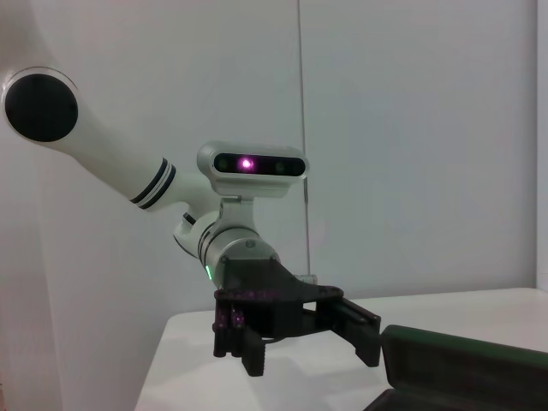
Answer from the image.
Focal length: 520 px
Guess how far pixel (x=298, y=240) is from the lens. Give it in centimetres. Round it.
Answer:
84
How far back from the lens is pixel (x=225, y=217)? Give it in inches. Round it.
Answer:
19
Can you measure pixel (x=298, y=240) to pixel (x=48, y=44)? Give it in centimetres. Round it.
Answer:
46
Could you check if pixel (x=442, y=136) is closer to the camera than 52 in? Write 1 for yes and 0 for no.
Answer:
1
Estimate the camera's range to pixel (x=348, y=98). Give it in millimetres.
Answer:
798
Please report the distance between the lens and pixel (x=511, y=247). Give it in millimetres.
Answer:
887
